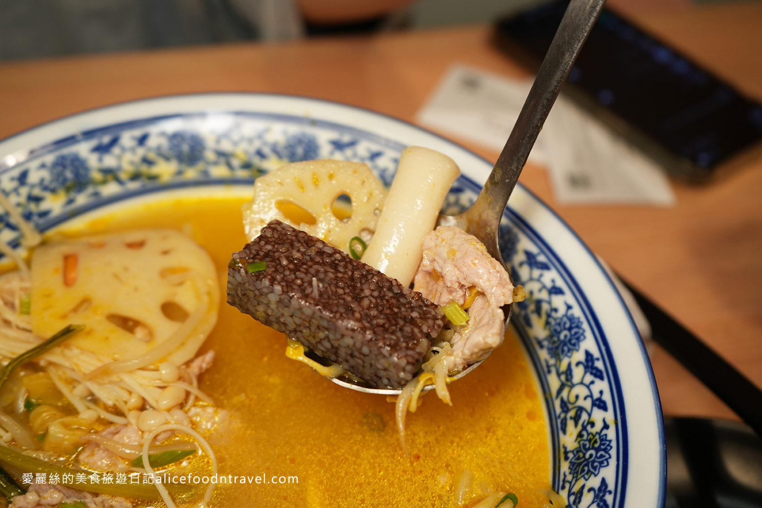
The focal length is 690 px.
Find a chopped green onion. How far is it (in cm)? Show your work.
Pixel: (163, 458)
Edges: (131, 464), (195, 451)
Span in the image = √((195 - 131)² + (464 - 451)²) = 65 px
Physical span ≈ 1.7 cm
Distance from the camera = focal length × physical span / span in the image = 690 × 1.7 / 65 = 18.0 cm
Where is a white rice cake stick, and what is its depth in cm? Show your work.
Pixel: (410, 211)
Edges: (387, 274), (434, 151)
Span in the image = √((434 - 387)² + (274 - 151)²) = 132 px
Physical span ≈ 3.5 cm
Distance from the camera = focal length × physical span / span in the image = 690 × 3.5 / 132 = 18.3 cm
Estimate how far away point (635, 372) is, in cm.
17.1
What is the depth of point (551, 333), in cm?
19.6
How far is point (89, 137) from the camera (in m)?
0.213
